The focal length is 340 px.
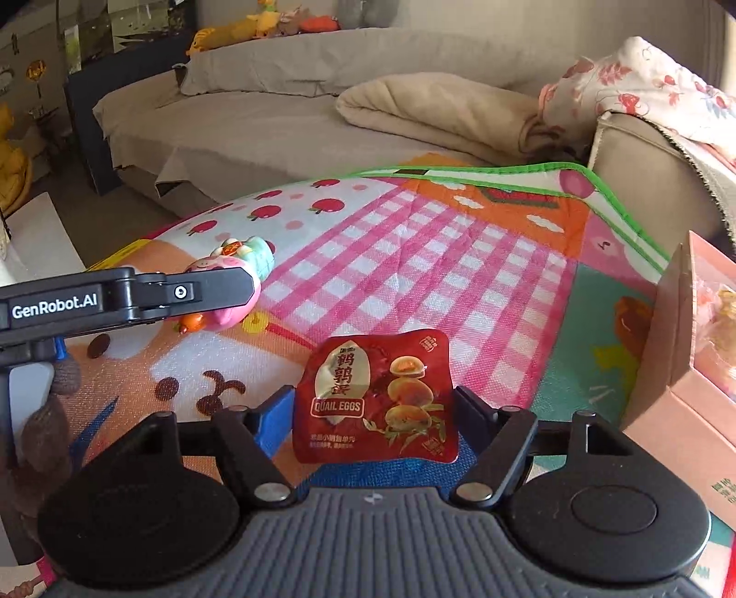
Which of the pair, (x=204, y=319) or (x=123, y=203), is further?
(x=123, y=203)

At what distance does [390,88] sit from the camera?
632mm

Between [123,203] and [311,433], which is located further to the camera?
[123,203]

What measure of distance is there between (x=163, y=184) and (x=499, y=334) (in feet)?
3.843

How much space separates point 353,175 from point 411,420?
1.087ft

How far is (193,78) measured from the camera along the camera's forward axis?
1.515m

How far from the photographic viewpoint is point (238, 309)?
0.520 ft

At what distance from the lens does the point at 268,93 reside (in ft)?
4.164

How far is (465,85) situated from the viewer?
630 millimetres

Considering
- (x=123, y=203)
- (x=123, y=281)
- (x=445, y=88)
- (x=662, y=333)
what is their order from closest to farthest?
(x=123, y=281) < (x=662, y=333) < (x=445, y=88) < (x=123, y=203)

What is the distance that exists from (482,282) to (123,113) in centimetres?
214.1

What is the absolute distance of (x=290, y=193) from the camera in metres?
0.343

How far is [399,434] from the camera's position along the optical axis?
113 mm

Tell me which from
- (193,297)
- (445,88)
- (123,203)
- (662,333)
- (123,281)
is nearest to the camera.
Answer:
(123,281)

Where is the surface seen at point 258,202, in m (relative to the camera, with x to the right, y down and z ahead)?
(-0.119, -0.112, 0.334)

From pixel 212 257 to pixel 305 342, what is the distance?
0.074 meters

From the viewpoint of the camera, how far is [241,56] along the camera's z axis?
1.292m

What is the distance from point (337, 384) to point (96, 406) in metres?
0.168

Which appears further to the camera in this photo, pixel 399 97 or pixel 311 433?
pixel 399 97

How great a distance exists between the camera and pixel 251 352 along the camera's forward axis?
19.6 centimetres

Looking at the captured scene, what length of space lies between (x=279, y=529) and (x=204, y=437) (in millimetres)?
46

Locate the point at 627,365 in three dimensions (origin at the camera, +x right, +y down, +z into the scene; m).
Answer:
(0.175, 0.039, 0.187)

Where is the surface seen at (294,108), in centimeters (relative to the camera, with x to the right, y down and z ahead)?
(-25.7, -65.8, 96.6)
